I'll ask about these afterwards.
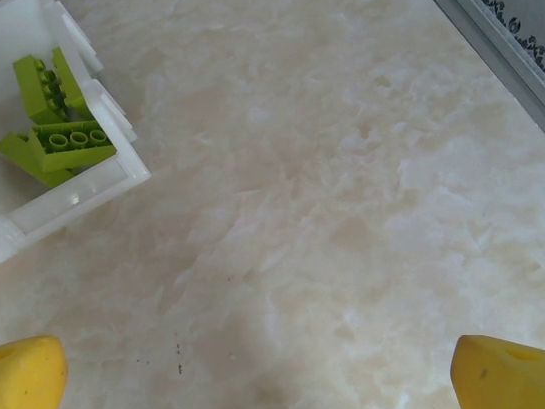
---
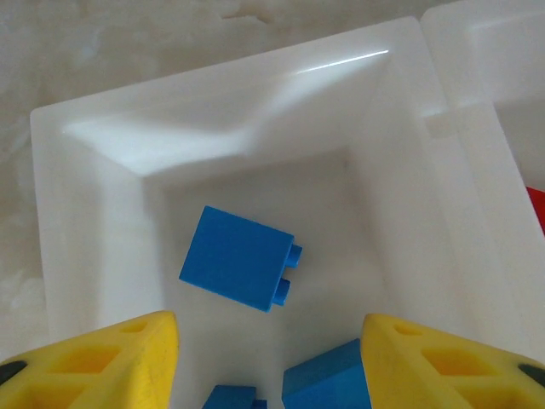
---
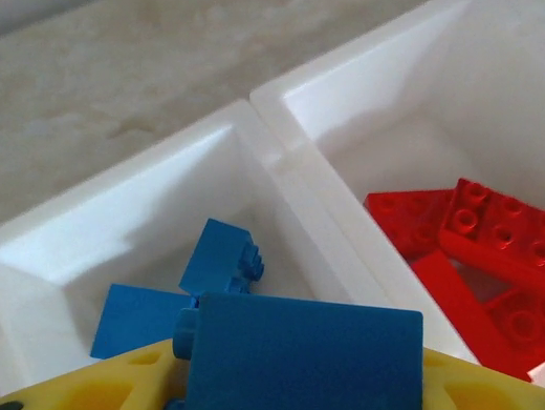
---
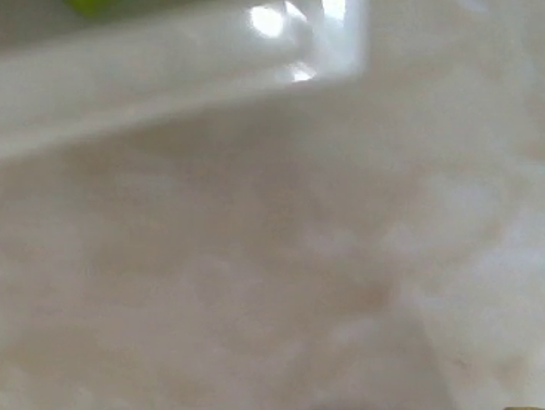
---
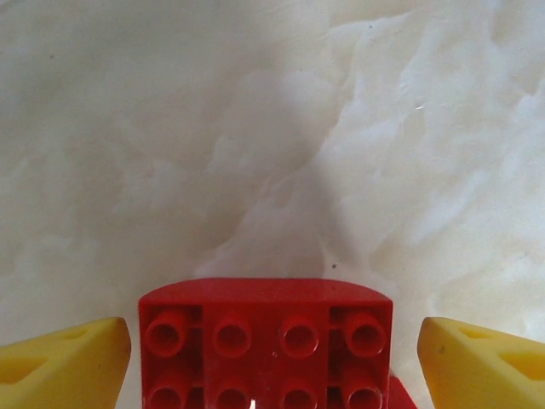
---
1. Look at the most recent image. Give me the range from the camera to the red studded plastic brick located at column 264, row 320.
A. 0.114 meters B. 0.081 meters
B
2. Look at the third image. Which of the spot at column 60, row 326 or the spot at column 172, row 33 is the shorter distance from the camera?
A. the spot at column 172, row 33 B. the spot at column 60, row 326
B
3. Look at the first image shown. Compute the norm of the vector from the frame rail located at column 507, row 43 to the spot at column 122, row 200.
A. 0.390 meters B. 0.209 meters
A
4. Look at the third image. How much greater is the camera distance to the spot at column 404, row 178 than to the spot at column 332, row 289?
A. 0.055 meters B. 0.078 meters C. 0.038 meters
B
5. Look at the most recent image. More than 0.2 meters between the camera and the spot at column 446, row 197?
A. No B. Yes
A
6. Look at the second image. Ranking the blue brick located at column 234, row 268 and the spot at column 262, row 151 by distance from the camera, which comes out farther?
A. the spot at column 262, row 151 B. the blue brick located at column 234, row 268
A
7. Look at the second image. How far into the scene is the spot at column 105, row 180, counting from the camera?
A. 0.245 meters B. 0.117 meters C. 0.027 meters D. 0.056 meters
B
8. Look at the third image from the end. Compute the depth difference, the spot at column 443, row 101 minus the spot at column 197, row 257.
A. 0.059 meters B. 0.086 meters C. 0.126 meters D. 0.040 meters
A
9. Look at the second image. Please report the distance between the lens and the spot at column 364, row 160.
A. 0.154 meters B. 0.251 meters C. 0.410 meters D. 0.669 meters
A
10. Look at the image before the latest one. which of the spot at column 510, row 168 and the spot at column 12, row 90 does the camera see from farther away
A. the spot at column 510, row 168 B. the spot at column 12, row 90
A
